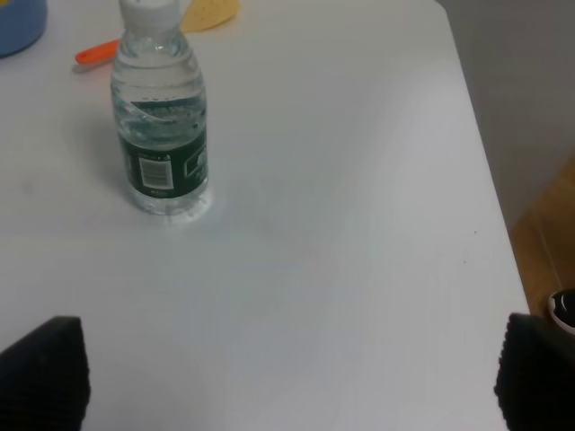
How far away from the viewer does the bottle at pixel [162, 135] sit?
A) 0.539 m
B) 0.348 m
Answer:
B) 0.348 m
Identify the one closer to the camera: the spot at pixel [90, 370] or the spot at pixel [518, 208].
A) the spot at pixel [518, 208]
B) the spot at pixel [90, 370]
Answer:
B) the spot at pixel [90, 370]
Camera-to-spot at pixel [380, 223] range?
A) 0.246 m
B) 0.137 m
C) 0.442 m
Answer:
C) 0.442 m
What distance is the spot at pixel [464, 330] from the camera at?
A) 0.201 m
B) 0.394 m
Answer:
B) 0.394 m
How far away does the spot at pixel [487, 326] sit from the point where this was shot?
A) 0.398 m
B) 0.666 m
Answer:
A) 0.398 m
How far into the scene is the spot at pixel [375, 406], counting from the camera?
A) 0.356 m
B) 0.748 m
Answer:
A) 0.356 m
